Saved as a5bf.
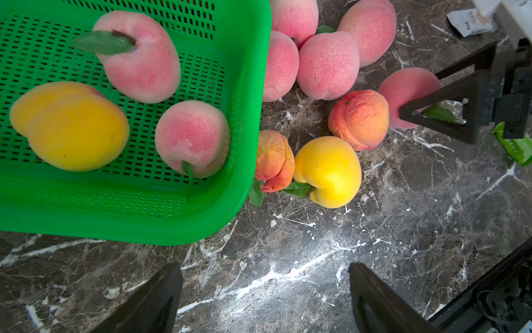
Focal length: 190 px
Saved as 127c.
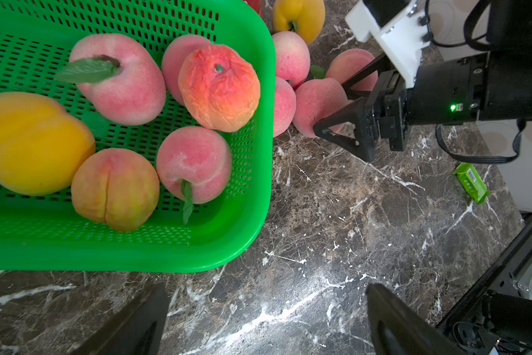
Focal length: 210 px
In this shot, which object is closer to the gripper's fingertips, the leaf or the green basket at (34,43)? leaf
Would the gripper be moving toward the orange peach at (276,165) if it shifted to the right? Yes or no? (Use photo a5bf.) Yes.
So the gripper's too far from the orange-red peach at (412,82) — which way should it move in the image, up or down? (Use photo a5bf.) up
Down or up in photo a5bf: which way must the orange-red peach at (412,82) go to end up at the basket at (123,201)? down
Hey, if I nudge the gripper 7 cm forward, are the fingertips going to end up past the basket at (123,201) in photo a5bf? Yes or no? No.
